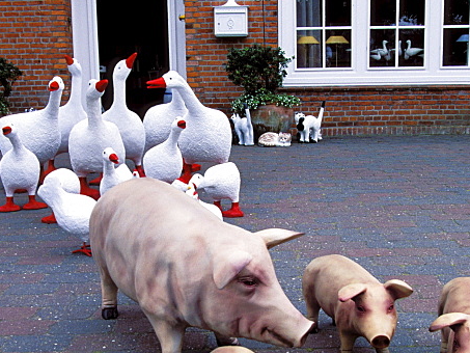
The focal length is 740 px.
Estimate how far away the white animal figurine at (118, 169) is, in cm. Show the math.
Endpoints: (104, 149), (104, 194)
Physical span ≈ 28.3 cm
Span in the image = 194 - 149 = 45 px
Depth = focal length * physical span / span in the image = 740 * 28.3 / 45 = 465.4 cm
